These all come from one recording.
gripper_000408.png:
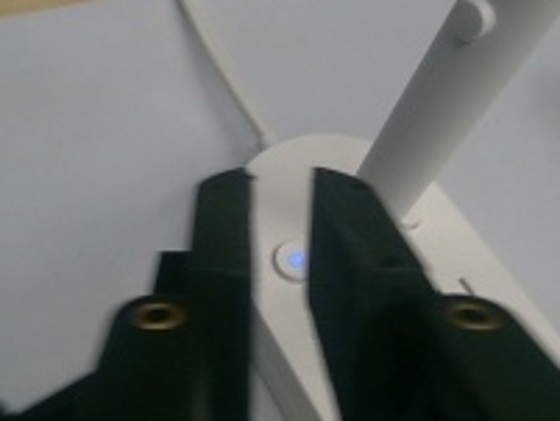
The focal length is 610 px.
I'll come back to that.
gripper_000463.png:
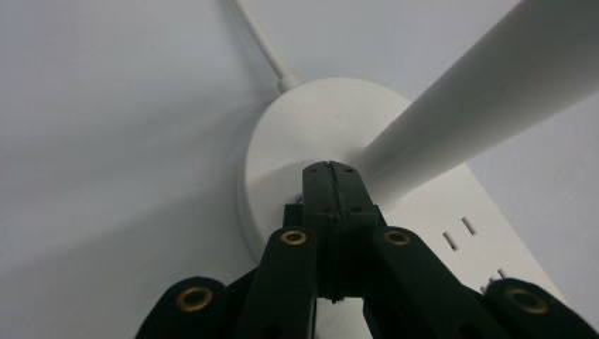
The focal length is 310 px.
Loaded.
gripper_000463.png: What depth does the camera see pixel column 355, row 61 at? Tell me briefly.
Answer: Looks like 188 mm.
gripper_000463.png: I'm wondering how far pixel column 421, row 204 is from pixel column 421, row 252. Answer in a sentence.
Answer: The distance is about 60 mm.
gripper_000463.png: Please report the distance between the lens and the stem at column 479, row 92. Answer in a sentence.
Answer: Its depth is about 63 mm.
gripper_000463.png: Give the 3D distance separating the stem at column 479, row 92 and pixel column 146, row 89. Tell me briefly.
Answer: approx 136 mm
